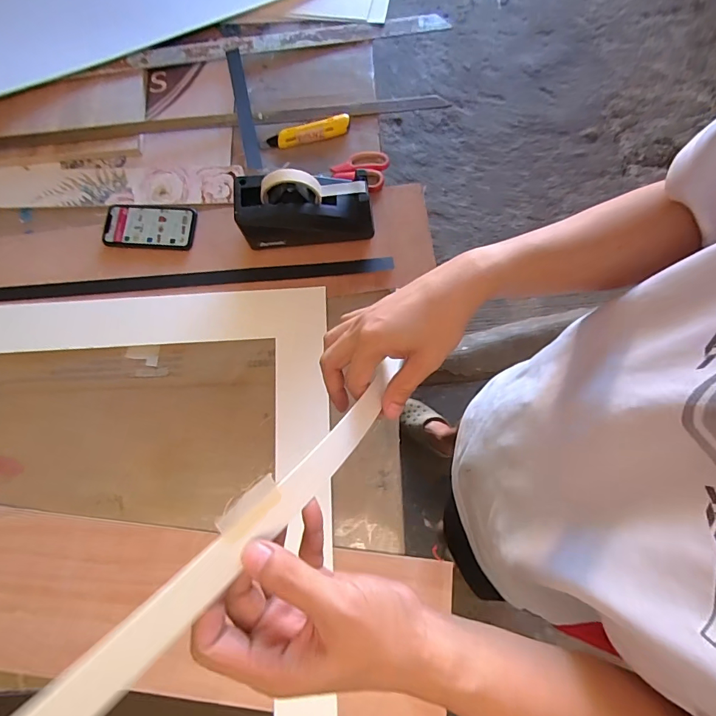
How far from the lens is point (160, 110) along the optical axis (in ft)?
2.584

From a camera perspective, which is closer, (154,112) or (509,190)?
(154,112)

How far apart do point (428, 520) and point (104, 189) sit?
1168 millimetres

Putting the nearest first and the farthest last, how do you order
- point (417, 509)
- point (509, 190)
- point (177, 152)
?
point (177, 152)
point (417, 509)
point (509, 190)

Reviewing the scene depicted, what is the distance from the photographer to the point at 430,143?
1.640 m

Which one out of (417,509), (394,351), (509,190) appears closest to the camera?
(394,351)

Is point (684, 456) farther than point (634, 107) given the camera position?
No

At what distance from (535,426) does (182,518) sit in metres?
0.490

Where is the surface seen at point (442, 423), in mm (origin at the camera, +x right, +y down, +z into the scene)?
(261, 203, 1298)

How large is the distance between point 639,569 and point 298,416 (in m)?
0.478

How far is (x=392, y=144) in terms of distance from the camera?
1.617 m

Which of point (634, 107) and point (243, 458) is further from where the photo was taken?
point (634, 107)

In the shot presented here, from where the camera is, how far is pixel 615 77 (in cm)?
169.1

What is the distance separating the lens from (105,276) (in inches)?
27.14

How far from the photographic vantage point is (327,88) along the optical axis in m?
0.768

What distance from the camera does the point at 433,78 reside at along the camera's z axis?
1706mm

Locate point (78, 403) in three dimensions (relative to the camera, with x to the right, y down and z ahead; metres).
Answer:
(-0.427, 0.069, 0.643)

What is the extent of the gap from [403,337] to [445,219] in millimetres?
1354

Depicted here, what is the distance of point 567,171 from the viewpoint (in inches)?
61.66

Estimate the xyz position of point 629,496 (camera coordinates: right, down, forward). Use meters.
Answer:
(0.176, 0.090, 0.272)

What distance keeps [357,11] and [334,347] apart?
792mm

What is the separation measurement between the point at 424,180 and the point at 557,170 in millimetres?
493

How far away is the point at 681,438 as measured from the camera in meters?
0.243
